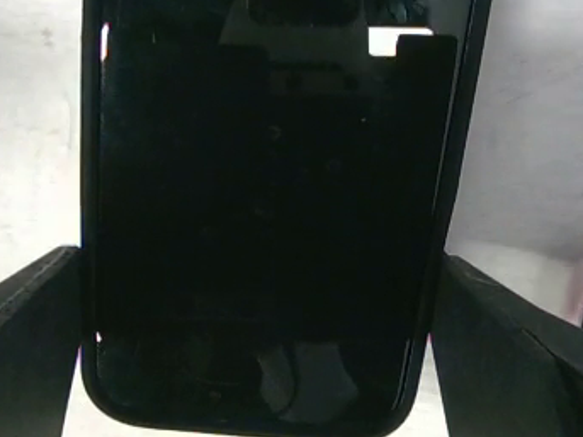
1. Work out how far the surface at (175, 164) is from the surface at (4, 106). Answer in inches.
I get 3.4 inches.
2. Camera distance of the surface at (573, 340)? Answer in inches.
It's about 3.8 inches away.
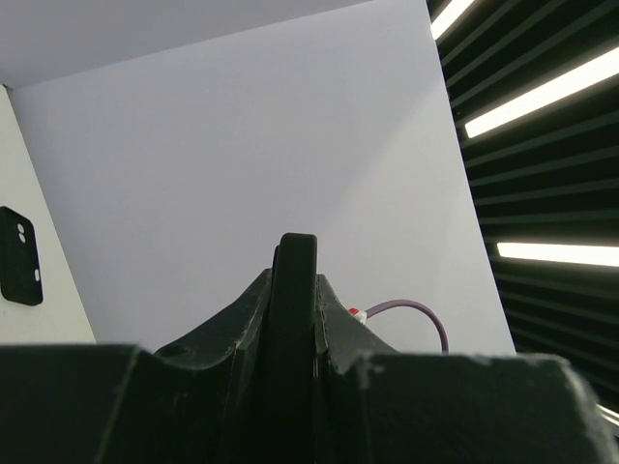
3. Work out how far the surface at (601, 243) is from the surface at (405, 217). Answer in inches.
I get 66.3 inches.
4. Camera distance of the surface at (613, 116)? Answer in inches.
It's about 67.4 inches away.
